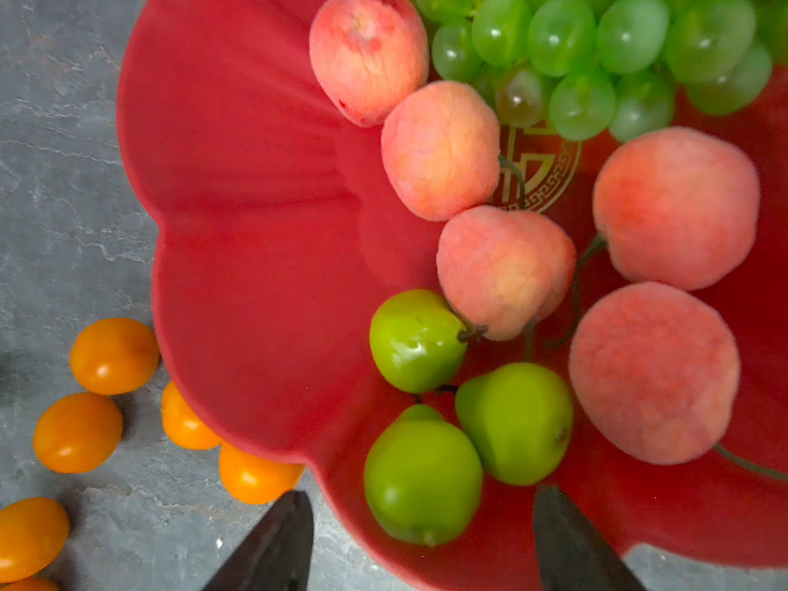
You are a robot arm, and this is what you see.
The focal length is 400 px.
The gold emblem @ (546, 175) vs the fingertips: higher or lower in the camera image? higher
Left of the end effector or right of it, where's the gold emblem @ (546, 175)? right
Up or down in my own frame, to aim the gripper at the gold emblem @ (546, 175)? up
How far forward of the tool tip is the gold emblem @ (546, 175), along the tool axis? about 8.4cm
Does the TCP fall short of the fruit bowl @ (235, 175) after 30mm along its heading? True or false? true
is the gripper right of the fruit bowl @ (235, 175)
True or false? true
